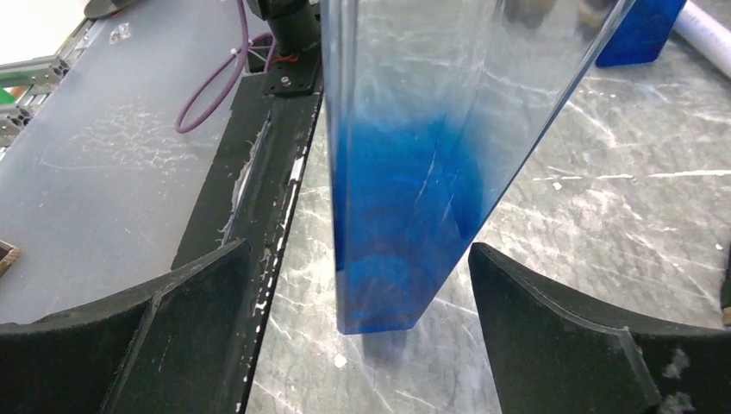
Operator: What's the distance between the gripper's fingertips and the white pipe? A rough figure will do.
Robot: Approx. 44 cm.
